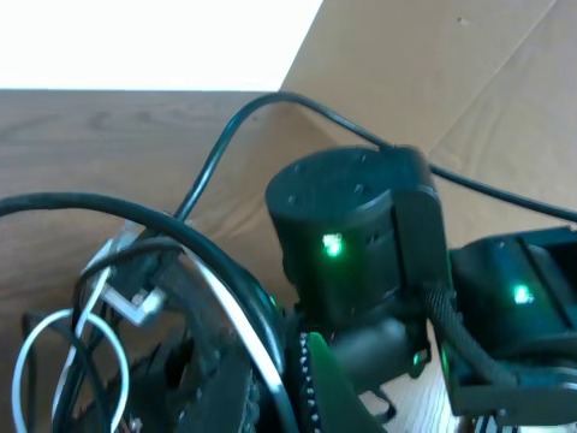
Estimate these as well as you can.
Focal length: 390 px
what is distance of the surface at [259, 142] to the camera
Report lengths in millimeters. Say it as you would aloud.
Seven hundred eighty-four millimetres
please estimate depth for the cardboard panel at [492, 69]
Report lengths in millimeters. Say it as you would aloud.
Seven hundred forty-four millimetres
what is distance of the surface at [458, 401] to the camera
Report lengths in millimeters. Say it as you would aloud.
One hundred sixty-three millimetres
Estimate the distance that separates the surface at [480, 17] and the surface at [571, 144]. Report lengths in millimeters. Say it as you would aloud.
Two hundred eighty-eight millimetres
